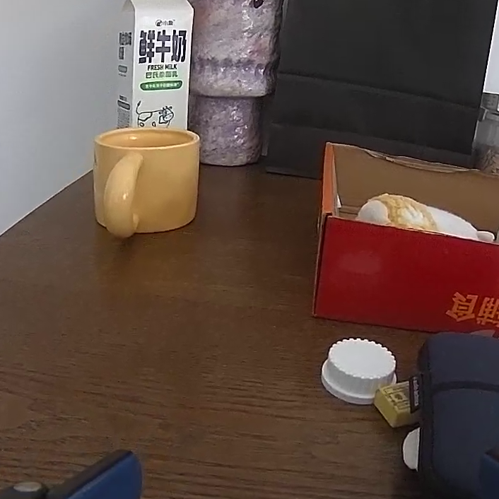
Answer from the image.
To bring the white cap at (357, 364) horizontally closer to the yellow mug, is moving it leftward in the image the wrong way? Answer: no
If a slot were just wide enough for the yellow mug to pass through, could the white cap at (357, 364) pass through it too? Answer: yes
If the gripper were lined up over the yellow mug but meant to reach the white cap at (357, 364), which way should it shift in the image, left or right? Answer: right
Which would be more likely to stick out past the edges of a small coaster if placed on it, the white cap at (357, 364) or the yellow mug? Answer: the yellow mug
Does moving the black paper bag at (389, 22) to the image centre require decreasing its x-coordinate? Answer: yes
